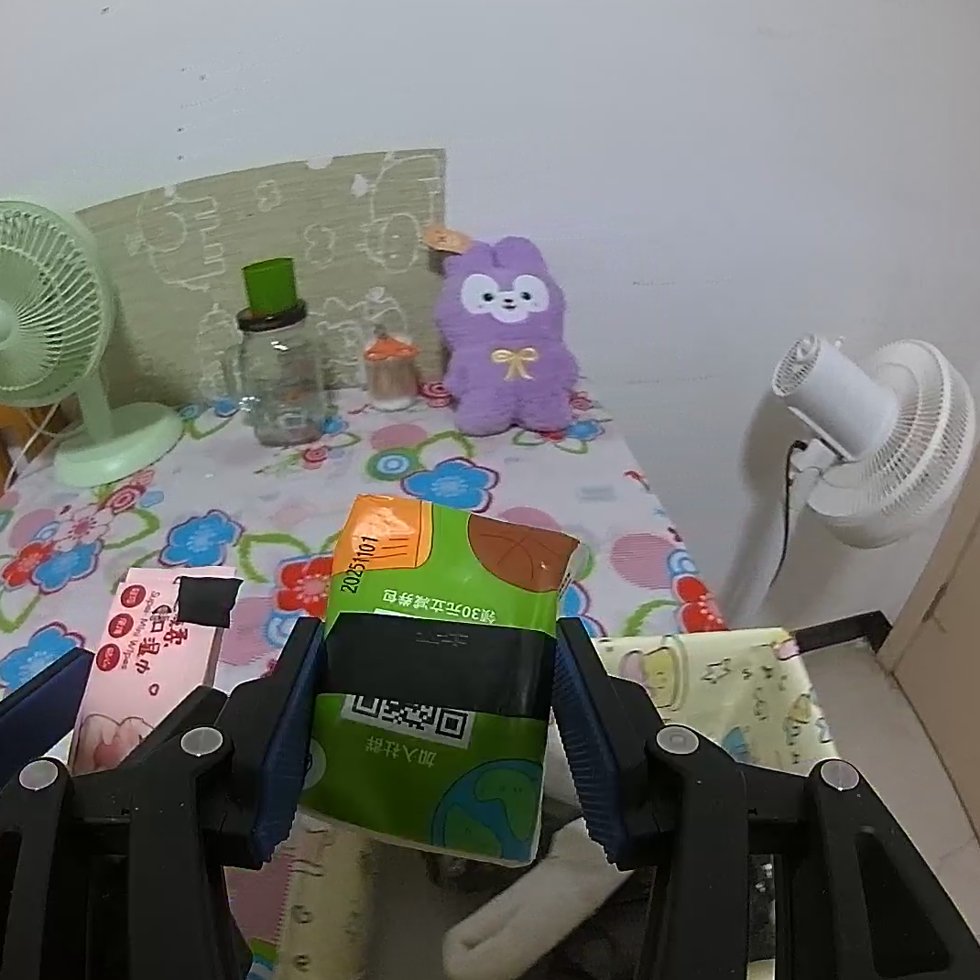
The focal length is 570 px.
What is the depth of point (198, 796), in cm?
6.5
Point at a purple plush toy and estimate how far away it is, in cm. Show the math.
Position in the image: (500, 307)
Edges: (449, 345), (563, 329)
Apparent size = sqrt((563 - 449)^2 + (345 - 329)^2) = 115 px
Actual size ≈ 11.9 cm
Distance from the camera = focal length * actual size / apparent size = 570 * 11.9 / 115 = 59.0 cm
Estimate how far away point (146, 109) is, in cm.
47.6
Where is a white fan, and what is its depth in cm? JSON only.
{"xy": [892, 422], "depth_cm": 51.4}
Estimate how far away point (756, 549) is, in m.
0.883
